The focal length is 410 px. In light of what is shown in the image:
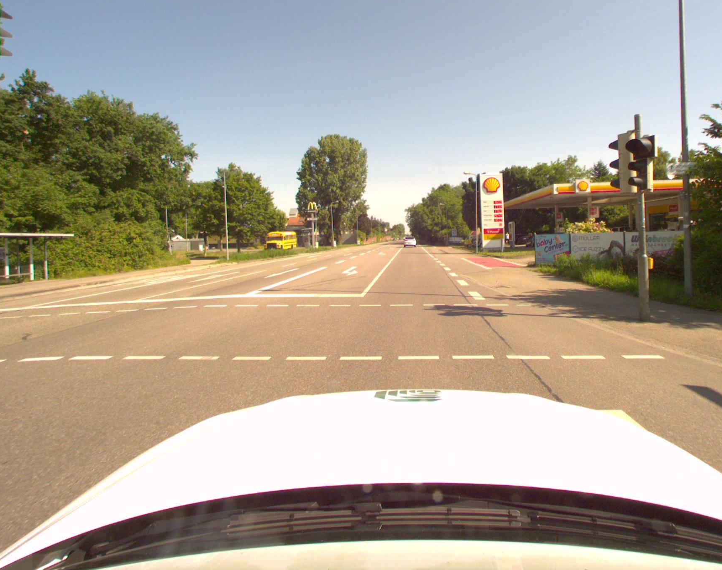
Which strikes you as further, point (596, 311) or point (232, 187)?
point (232, 187)

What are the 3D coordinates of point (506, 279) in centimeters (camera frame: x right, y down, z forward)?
(514, -21, 1383)

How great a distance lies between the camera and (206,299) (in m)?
11.2

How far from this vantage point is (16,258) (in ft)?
79.7

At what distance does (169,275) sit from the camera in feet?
78.1

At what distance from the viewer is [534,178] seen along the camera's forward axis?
59.7 metres

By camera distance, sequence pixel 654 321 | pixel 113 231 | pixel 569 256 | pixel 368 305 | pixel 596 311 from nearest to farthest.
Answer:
pixel 654 321
pixel 596 311
pixel 368 305
pixel 569 256
pixel 113 231

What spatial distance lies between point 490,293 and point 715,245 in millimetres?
5456

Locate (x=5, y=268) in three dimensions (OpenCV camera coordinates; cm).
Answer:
(-1830, -104, 2329)

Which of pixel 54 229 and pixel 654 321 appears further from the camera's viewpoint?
pixel 54 229

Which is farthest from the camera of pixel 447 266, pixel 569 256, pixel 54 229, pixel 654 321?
pixel 54 229

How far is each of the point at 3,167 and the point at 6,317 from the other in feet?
89.0

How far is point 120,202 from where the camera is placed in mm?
33813

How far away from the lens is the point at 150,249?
29.2 meters

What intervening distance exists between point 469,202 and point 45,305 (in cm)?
6192

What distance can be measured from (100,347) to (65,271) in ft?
73.5

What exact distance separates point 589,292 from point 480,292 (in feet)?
9.11

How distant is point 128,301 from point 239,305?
14.4 feet

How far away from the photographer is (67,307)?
1181 cm

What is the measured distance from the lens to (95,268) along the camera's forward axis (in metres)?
25.7

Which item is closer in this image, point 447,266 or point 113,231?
point 447,266

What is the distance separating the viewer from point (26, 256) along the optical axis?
24.8m

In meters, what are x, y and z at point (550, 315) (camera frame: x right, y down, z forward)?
(3.66, 0.57, 7.58)
